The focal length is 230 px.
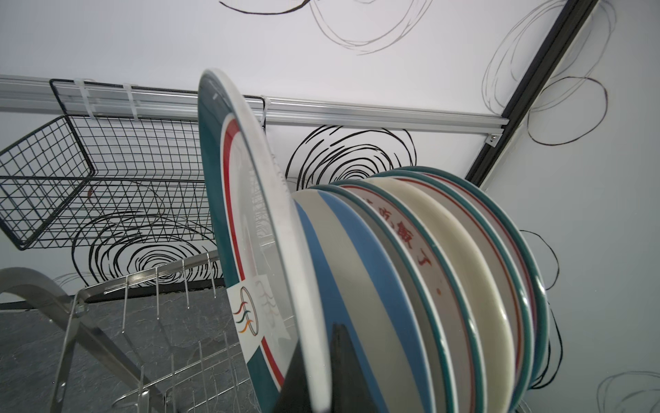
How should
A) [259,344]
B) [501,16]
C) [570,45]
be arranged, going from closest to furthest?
1. [259,344]
2. [501,16]
3. [570,45]

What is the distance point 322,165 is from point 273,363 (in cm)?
37.5

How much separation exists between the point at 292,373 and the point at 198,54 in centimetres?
40.1

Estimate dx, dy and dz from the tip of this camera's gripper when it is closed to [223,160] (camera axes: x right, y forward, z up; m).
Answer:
(-0.073, 0.076, 0.081)

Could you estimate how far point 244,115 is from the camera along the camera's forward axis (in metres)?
0.080

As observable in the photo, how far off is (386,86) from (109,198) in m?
0.552

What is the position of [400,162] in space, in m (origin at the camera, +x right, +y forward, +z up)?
(0.184, 0.538, 0.093)

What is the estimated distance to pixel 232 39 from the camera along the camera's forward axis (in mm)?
329

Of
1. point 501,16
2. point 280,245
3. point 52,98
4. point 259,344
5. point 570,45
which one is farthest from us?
point 570,45

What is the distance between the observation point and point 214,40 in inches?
12.82

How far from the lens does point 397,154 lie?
1.711ft

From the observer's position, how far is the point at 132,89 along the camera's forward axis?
0.310 meters

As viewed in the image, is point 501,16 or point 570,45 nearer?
point 501,16

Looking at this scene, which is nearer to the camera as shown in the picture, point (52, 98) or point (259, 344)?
point (259, 344)

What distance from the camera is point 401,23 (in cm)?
36.5

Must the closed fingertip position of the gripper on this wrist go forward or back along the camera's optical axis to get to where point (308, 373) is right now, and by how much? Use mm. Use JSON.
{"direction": "back", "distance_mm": 34}

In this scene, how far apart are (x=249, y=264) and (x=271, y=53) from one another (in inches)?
12.06

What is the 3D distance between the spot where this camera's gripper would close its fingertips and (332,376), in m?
0.029

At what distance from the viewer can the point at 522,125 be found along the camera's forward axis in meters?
0.498

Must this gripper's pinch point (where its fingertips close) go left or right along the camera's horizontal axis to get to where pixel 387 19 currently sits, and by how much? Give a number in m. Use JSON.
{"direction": "right", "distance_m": 0.103}

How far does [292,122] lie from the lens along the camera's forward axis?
1.313ft

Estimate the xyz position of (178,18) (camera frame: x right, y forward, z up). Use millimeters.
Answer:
(-190, 304, 232)

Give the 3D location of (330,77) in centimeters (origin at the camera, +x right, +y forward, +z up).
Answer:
(1.4, 38.8, 20.2)

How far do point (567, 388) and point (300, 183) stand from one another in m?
0.641

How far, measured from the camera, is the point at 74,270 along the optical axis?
0.512m

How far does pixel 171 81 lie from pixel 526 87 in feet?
2.149

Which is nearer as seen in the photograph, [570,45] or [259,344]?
[259,344]
